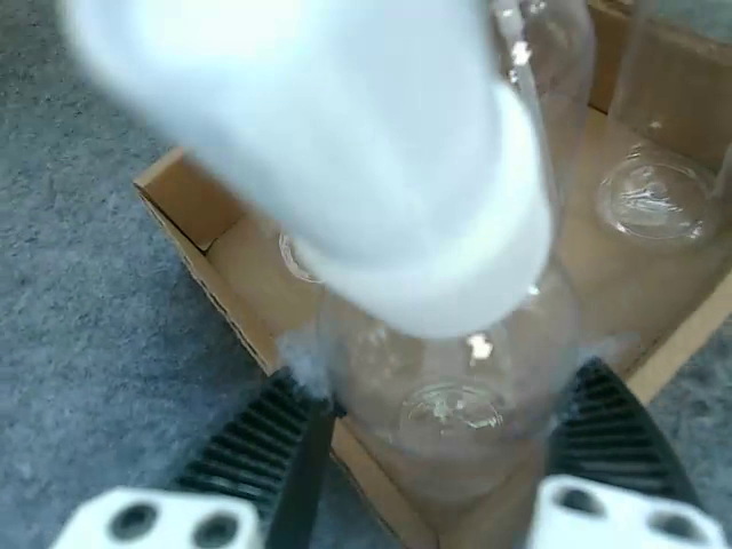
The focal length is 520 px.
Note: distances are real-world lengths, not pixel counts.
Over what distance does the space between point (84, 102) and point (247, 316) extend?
18.9 centimetres

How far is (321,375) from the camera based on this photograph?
0.11 m

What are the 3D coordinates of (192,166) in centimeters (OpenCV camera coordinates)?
(-6.1, -3.8, 18.3)

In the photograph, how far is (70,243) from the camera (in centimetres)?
23.2

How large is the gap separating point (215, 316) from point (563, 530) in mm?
154

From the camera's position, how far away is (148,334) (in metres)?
0.20

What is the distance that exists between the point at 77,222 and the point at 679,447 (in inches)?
9.75

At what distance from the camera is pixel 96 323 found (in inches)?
8.17

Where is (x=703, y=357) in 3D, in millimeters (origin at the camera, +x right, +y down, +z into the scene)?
(96, 24, 148)

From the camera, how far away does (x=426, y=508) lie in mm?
136

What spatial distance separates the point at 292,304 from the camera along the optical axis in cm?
18.9

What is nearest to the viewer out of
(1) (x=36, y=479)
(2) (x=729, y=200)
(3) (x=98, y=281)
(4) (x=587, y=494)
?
(4) (x=587, y=494)

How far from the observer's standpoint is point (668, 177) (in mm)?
173

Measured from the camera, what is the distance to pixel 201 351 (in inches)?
7.48

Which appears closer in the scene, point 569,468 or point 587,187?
point 569,468

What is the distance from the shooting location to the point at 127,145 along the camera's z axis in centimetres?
25.4

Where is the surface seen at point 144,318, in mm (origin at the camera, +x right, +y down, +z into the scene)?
(-87, 17, 203)

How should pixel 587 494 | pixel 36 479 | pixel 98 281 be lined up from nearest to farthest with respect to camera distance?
pixel 587 494 → pixel 36 479 → pixel 98 281

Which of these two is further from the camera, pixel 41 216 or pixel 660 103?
pixel 41 216

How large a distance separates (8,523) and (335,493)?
0.12 metres

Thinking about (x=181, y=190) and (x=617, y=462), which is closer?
(x=617, y=462)

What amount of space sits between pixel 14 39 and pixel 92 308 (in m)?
0.23

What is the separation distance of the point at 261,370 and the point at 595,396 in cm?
11.8
